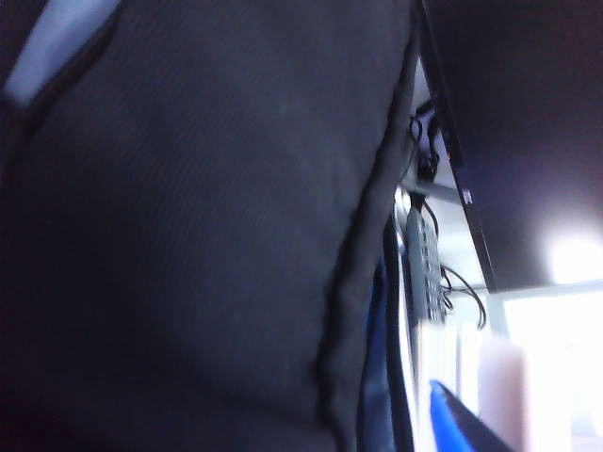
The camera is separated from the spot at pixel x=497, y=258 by 62.3 centimetres.
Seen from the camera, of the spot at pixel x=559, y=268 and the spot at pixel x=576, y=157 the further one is the spot at pixel x=559, y=268.
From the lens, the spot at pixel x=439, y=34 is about 36.0 centimetres away.
